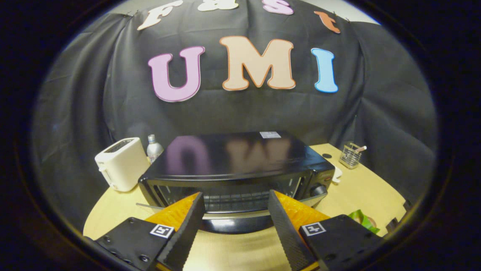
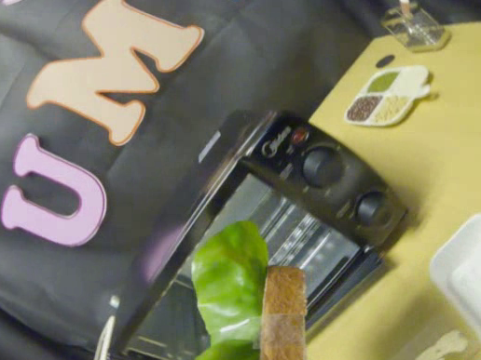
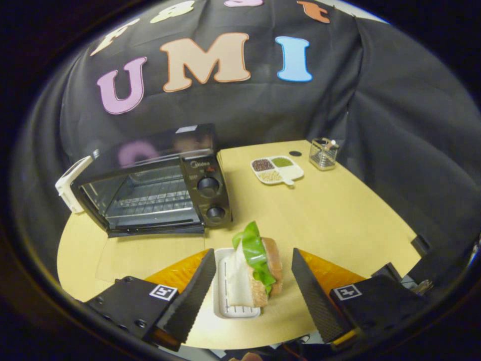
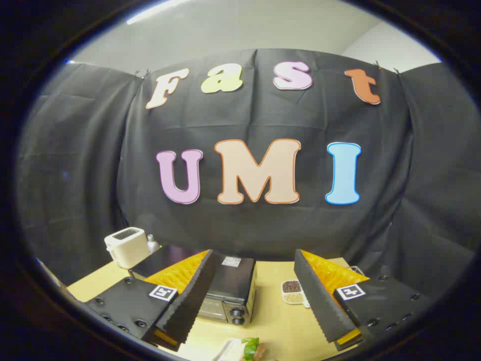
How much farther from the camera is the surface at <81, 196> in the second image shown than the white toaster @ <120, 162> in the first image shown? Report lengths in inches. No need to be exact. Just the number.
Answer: 15
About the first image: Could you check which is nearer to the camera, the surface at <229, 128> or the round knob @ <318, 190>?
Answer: round knob @ <318, 190>
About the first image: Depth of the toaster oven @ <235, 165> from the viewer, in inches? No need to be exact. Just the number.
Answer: 8
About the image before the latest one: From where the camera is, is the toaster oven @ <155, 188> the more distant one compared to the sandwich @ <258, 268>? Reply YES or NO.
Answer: YES.
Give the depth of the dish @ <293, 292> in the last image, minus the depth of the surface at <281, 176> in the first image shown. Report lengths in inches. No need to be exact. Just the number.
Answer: 10
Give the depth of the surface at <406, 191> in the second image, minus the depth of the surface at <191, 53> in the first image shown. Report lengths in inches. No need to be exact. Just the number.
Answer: -6
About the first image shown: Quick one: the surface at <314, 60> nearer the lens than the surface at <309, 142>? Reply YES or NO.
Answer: YES.
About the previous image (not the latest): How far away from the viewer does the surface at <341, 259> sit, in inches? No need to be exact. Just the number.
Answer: 9
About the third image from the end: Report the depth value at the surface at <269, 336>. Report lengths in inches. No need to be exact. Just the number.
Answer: 4
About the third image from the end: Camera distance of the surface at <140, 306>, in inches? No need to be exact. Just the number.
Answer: 10
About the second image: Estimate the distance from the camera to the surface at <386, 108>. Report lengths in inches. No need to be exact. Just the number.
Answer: 18
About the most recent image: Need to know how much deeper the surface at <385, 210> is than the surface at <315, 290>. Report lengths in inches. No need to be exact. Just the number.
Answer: 20
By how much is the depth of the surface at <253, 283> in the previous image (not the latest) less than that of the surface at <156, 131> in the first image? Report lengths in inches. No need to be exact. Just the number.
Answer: 19
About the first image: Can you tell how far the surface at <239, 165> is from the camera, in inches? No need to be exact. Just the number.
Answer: 8
